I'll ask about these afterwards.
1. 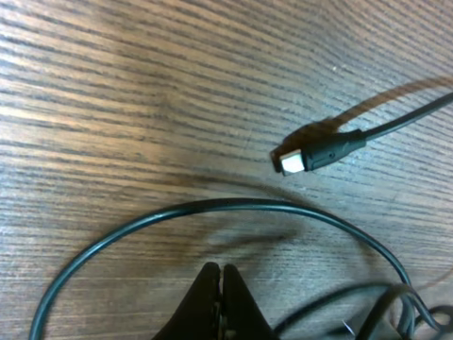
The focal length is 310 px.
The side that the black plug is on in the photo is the right.
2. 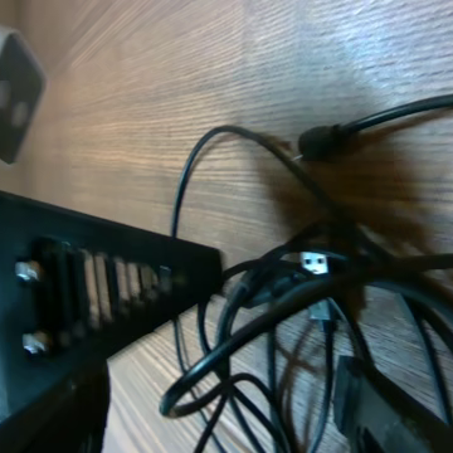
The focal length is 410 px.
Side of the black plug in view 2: right.
